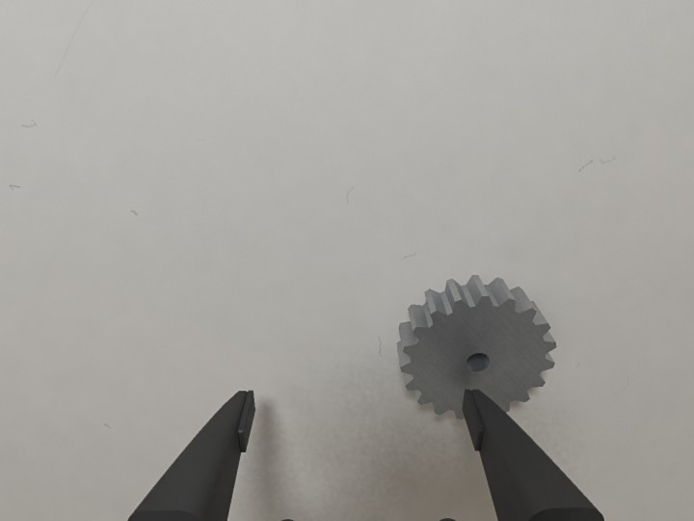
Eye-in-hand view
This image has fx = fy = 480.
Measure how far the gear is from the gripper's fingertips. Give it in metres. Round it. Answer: ~0.04 m
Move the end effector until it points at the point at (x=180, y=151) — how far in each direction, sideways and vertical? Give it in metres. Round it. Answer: left: 0.05 m; up: 0.08 m
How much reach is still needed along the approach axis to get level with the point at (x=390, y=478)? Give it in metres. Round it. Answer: ~0.02 m
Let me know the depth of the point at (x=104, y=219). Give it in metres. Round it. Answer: ~0.15 m
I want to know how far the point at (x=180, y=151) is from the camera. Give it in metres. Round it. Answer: ~0.14 m
